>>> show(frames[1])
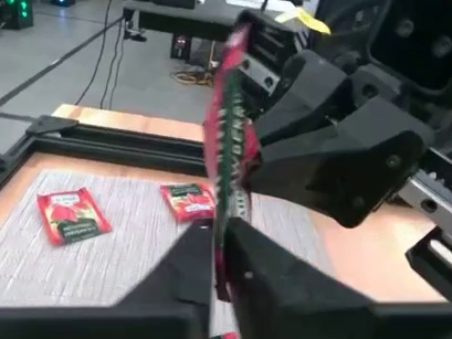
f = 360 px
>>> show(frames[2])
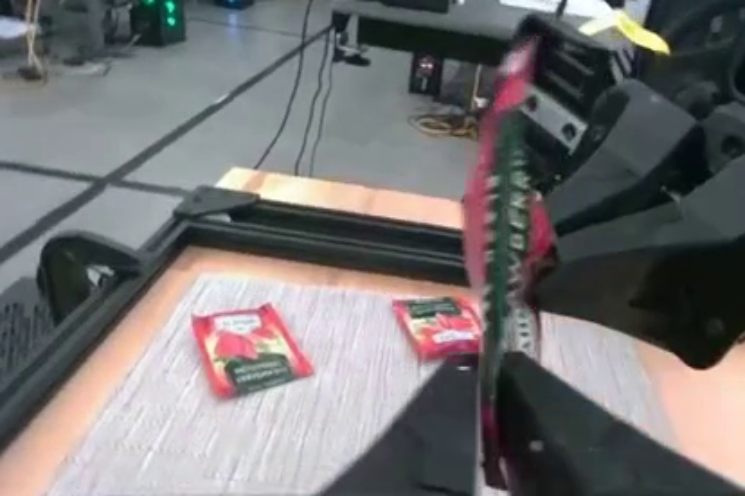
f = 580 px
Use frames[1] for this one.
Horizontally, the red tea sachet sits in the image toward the left.
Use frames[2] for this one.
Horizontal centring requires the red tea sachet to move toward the right.
